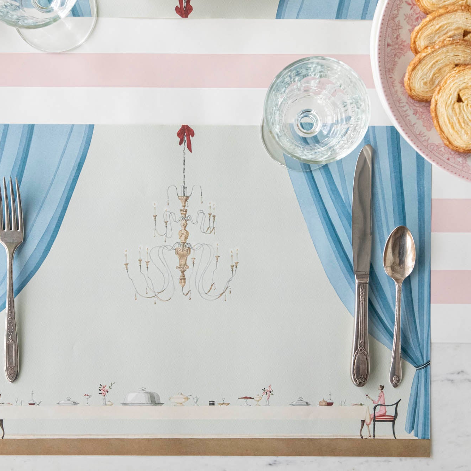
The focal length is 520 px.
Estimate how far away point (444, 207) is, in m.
0.485
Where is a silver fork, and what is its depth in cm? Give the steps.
Pixel: (11, 245)
Endpoints: (9, 177), (11, 382)
Size in the image = √((11 − 9)² + (382 − 177)²) = 205 px
True size ≈ 18.8 cm
Distance = focal length × true size ÷ size in the image = 520 × 18.8 ÷ 205 = 47.7 cm
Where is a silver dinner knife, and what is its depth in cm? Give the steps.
Pixel: (360, 261)
Endpoints: (358, 384), (367, 144)
Size in the image = √((367 − 358)² + (384 − 144)²) = 240 px
True size ≈ 22.0 cm
Distance = focal length × true size ÷ size in the image = 520 × 22.0 ÷ 240 = 47.7 cm
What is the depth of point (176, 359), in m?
0.482
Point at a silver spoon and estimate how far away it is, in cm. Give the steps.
Pixel: (398, 272)
Endpoints: (394, 387), (401, 225)
Size in the image = √((401 − 394)² + (387 − 225)²) = 162 px
True size ≈ 14.8 cm
Distance = focal length × true size ÷ size in the image = 520 × 14.8 ÷ 162 = 47.5 cm
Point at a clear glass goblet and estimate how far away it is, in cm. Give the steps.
Pixel: (315, 114)
Endpoints: (278, 162), (348, 66)
Size in the image = √((348 − 278)² + (162 − 66)²) = 119 px
True size ≈ 10.9 cm
Distance = focal length × true size ÷ size in the image = 520 × 10.9 ÷ 119 = 47.6 cm
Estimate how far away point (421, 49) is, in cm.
40.5
